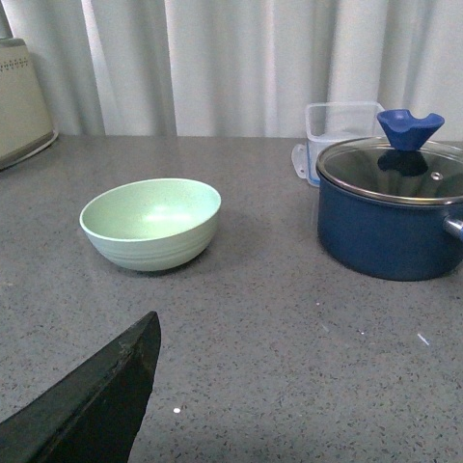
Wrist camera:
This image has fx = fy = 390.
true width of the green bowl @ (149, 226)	4.8 in
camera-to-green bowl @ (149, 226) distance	16.6 in
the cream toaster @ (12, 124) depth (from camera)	24.1 in
